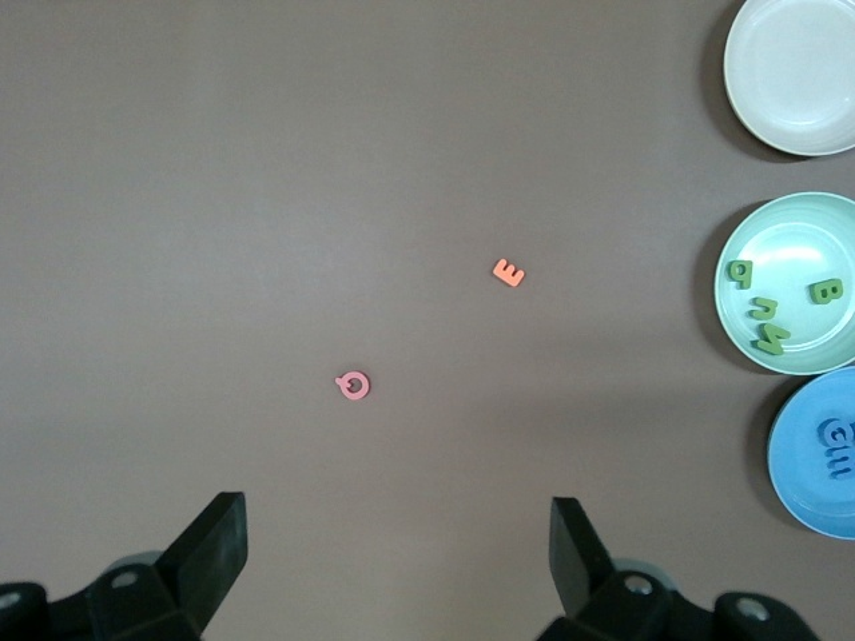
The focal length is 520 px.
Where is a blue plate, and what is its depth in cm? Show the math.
Location: (811, 441)
Opposite edges: (811, 381), (811, 528)
Apparent size = 528 − 381 = 147 px
Physical size ≈ 16.8 cm
Distance from the camera = focal length × physical size / apparent size = 520 × 16.8 / 147 = 59.4 cm
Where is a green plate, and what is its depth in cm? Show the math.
Location: (784, 273)
Opposite edges: (784, 196), (784, 373)
Apparent size = 373 − 196 = 177 px
Physical size ≈ 19.1 cm
Distance from the camera = focal length × physical size / apparent size = 520 × 19.1 / 177 = 56.1 cm
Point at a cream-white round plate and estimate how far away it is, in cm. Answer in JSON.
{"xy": [791, 47], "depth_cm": 55.8}
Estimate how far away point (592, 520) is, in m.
0.60
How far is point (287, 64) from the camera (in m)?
0.57
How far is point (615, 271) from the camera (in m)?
0.58
